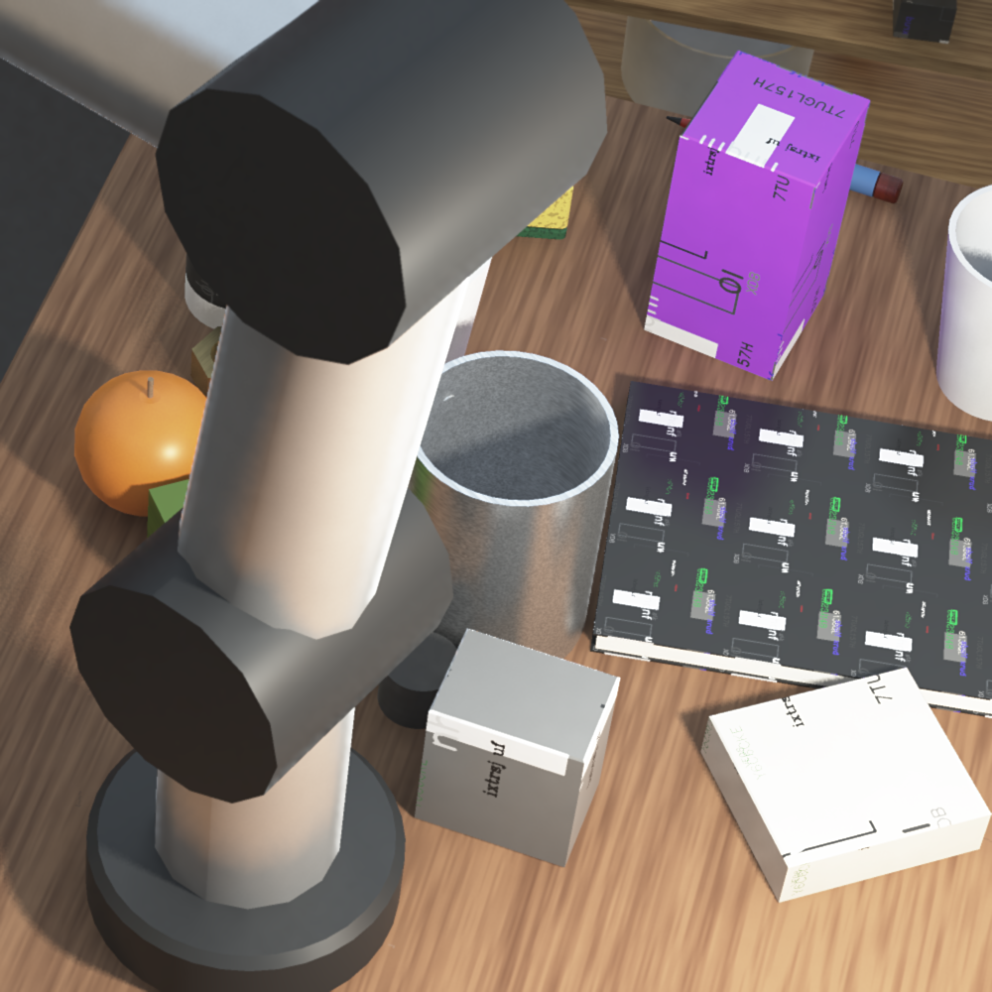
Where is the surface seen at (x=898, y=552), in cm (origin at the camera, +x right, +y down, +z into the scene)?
(17.2, 2.4, 145.6)

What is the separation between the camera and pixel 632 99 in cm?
302.3

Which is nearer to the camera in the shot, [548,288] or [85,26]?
[85,26]

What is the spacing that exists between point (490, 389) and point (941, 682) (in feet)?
0.733

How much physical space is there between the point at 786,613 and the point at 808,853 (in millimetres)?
134

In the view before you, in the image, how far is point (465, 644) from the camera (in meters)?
1.323

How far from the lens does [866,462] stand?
58.63 inches

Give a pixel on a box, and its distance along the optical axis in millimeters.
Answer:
[844, 784], 1351 millimeters

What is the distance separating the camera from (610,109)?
164.8 cm

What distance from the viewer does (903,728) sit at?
1373mm

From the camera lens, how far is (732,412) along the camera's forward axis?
150.2 cm

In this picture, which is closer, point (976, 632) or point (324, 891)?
point (324, 891)

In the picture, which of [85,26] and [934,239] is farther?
[934,239]

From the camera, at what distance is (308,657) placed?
1.153 meters

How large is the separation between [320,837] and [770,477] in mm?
315

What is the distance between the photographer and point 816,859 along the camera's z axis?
132.5 centimetres

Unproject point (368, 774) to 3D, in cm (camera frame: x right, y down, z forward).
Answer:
(-4.9, 10.8, 131.8)

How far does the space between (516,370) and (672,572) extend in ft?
0.391
